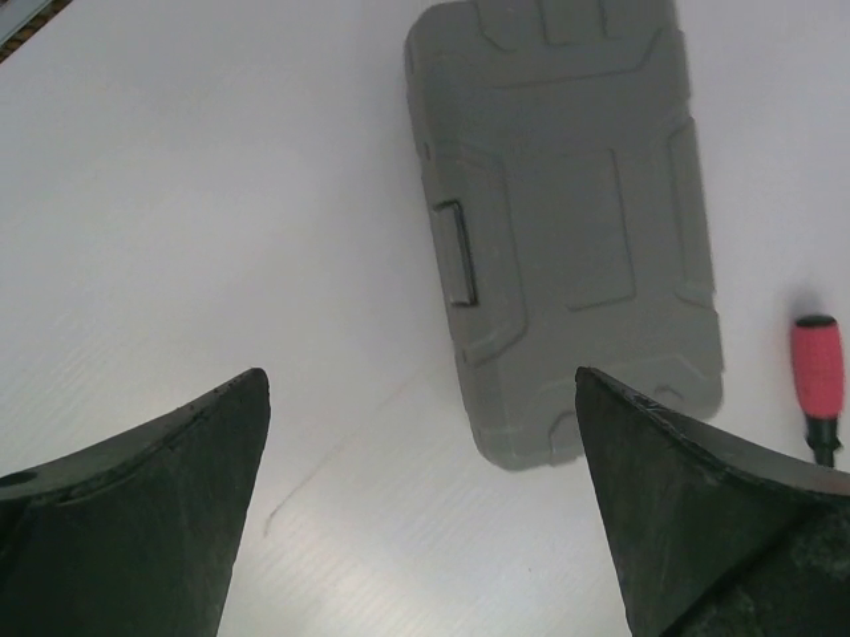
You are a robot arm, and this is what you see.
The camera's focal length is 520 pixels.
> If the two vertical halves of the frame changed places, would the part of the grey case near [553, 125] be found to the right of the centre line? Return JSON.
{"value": "no"}
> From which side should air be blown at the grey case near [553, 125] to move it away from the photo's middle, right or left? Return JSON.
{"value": "left"}
